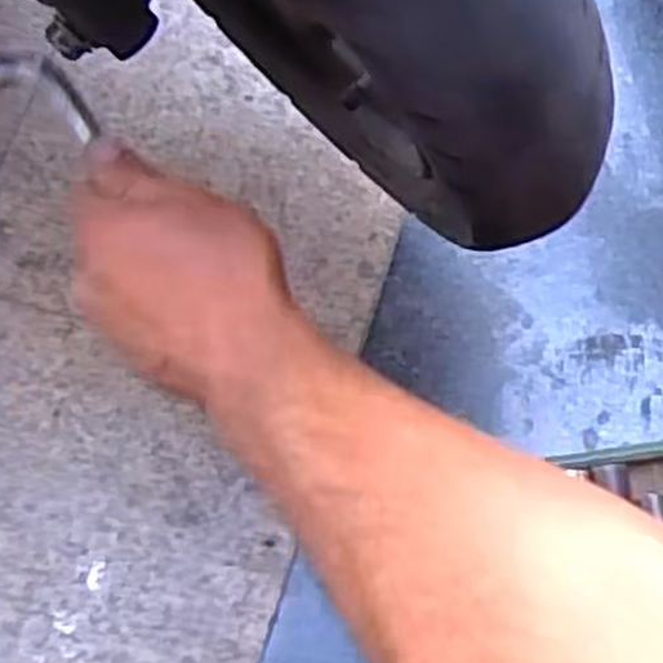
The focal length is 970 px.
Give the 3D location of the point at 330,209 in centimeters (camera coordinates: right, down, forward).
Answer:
(0.0, -9.0, 71.2)

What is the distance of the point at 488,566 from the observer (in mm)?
264

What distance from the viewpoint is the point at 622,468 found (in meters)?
0.611

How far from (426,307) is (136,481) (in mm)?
229

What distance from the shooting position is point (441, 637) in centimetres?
26.3

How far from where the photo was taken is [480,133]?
12.49 inches

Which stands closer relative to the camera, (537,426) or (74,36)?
(74,36)

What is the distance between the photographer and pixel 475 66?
291 millimetres

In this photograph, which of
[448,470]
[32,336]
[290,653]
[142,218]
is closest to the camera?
[448,470]

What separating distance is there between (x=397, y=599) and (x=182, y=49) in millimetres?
574

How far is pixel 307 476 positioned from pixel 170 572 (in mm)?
353

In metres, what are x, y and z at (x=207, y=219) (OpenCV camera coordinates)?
(-0.050, -0.046, 0.399)

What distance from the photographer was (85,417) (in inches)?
26.65

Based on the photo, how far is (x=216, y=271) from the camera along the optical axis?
38.2 cm

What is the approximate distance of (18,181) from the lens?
732 millimetres

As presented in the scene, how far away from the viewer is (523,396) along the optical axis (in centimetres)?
66.1

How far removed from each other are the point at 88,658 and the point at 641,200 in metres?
0.487

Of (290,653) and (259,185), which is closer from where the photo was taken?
(290,653)

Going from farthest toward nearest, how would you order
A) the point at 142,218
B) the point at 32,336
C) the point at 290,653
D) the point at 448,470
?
the point at 32,336, the point at 290,653, the point at 142,218, the point at 448,470

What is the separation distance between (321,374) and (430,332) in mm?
347

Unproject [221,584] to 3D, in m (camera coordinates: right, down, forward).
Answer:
(-0.070, 0.162, 0.639)

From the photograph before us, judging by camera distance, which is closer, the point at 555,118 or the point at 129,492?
the point at 555,118

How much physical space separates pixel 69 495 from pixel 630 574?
47.8cm
